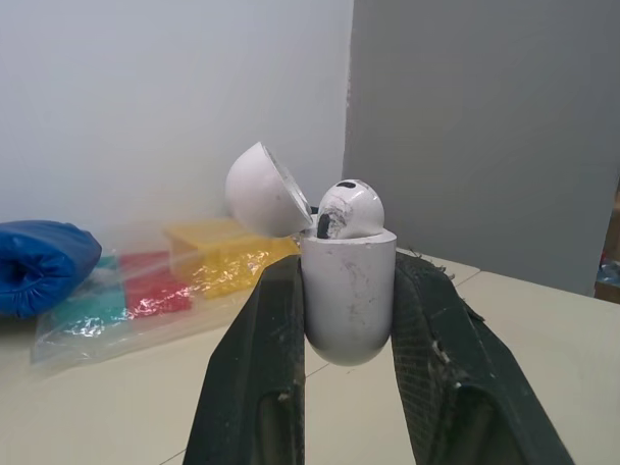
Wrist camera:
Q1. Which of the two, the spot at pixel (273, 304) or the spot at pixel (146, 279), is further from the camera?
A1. I think the spot at pixel (146, 279).

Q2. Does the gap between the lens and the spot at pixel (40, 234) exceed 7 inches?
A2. yes

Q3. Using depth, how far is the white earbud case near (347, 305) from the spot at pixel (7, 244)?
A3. They're about 16.2 inches apart.

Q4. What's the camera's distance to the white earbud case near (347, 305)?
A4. Somewhere near 3.1 inches.

